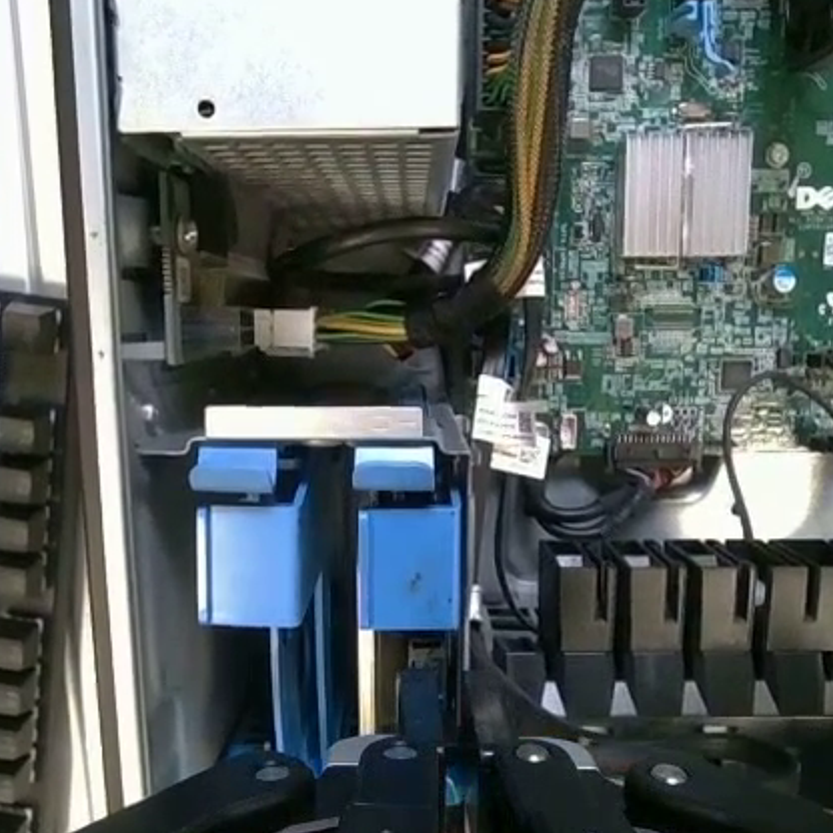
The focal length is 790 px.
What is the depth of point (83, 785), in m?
0.352
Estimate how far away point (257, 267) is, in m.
0.218
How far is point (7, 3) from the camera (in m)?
0.302
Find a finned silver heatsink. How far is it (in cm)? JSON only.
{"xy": [685, 181], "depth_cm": 27.4}
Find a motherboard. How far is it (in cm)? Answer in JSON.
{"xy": [747, 227], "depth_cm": 27.4}
